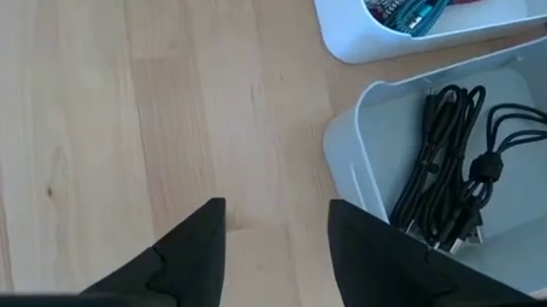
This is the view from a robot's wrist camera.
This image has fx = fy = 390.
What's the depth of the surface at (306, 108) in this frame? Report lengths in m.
0.295
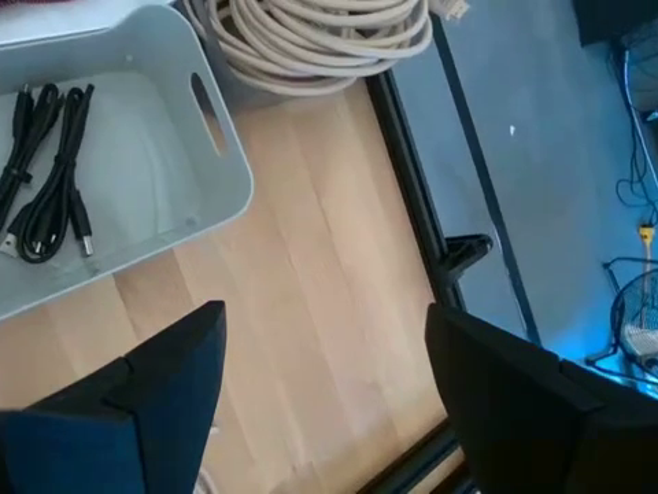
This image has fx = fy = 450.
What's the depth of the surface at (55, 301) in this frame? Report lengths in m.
0.284
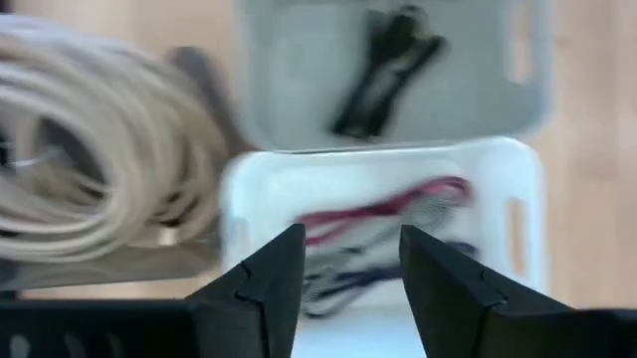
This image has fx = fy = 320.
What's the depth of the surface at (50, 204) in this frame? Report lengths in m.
0.217
